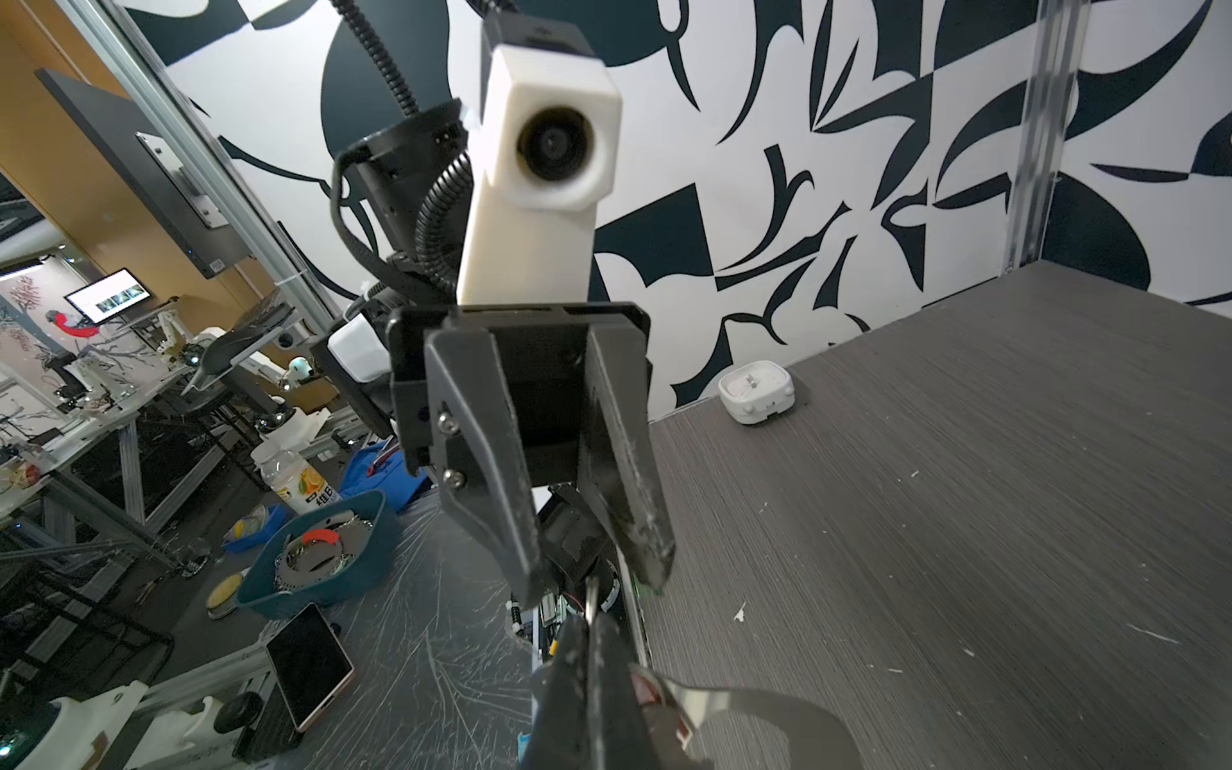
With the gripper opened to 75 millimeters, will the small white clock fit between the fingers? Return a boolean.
False

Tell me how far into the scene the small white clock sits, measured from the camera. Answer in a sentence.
The image puts the small white clock at a depth of 616 millimeters.

